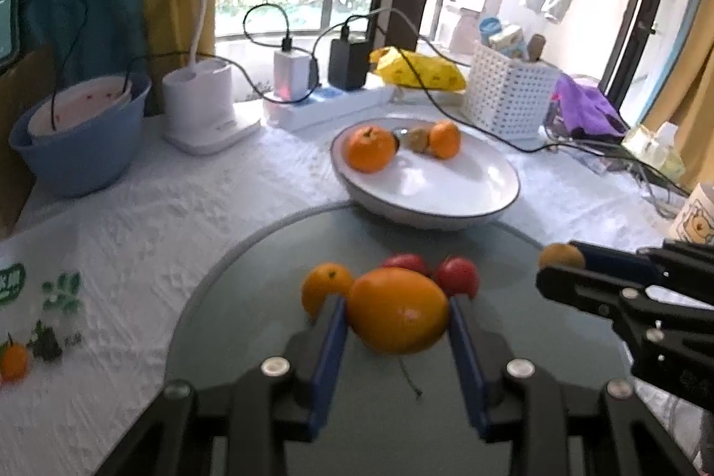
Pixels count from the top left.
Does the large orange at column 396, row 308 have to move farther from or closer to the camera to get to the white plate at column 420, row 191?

farther

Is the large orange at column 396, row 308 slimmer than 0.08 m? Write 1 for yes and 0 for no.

1

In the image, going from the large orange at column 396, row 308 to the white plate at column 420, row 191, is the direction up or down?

up

